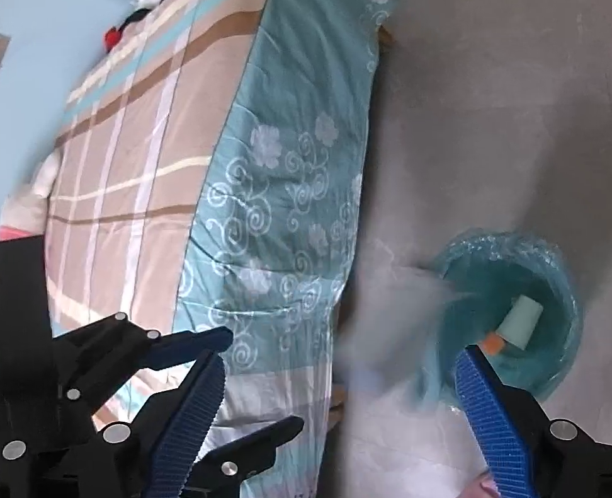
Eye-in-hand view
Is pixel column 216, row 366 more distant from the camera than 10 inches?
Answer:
no
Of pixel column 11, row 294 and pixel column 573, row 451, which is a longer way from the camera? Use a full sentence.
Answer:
As for pixel column 11, row 294 and pixel column 573, row 451, the farther away is pixel column 11, row 294.
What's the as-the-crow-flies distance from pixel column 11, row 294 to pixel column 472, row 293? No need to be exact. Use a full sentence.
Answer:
As the crow flies, pixel column 11, row 294 to pixel column 472, row 293 is 23 inches.
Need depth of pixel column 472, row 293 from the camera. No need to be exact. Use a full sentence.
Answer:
Relative to the camera, pixel column 472, row 293 sits at a depth of 22 inches.
